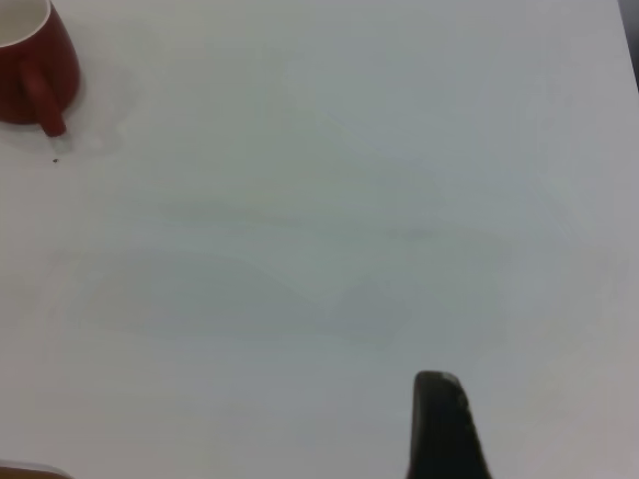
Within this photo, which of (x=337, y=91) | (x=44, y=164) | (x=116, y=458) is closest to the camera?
(x=116, y=458)

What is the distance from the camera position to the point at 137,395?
0.465 m

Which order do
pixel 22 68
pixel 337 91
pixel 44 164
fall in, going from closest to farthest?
pixel 22 68
pixel 44 164
pixel 337 91

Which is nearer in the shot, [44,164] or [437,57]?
[44,164]

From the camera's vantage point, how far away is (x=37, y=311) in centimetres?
49.1

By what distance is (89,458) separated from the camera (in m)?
0.442

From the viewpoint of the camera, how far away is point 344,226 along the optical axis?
0.542m

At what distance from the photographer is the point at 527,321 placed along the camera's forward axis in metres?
0.510

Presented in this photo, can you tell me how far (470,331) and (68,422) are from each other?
0.293 metres

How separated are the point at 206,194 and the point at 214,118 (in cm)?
8.0

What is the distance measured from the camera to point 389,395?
1.559ft

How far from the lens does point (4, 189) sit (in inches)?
21.26

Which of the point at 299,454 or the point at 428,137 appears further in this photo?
the point at 428,137

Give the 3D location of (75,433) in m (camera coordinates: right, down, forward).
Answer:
(-0.164, 0.130, 0.450)

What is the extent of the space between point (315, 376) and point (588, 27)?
0.452m

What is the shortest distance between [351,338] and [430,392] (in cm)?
38.3

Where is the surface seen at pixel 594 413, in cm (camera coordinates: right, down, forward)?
(19.3, 12.3, 47.7)

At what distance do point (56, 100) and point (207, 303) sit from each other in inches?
8.68

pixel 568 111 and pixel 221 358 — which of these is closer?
pixel 221 358

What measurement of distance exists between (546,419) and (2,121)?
1.610ft

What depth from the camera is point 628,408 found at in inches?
18.93

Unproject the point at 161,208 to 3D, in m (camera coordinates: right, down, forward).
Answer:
(-0.128, -0.025, 0.540)

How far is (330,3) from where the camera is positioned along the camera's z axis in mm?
667
